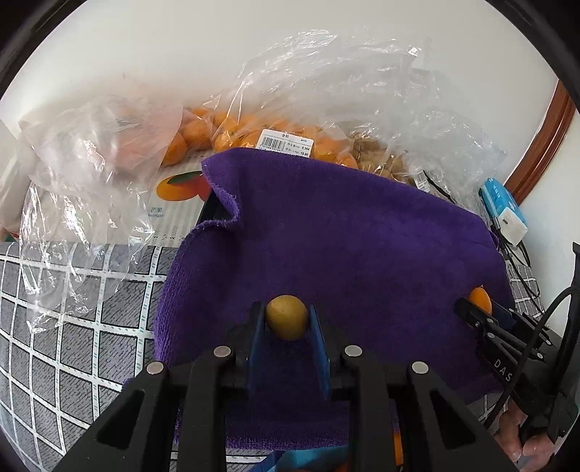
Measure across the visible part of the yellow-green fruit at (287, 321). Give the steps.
True size ≈ 2.5 cm
Opposite edges: (287, 295), (287, 340)
Apparent size = 340 - 295 = 45 px
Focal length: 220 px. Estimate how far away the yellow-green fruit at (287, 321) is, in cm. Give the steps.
Depth = focal length · true size / apparent size = 220 · 2.5 / 45 = 12.2 cm
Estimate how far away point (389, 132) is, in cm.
23.8
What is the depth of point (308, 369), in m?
0.12
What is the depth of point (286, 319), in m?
0.11
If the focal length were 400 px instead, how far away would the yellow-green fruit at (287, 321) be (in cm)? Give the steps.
Depth = focal length · true size / apparent size = 400 · 2.5 / 45 = 22.2 cm
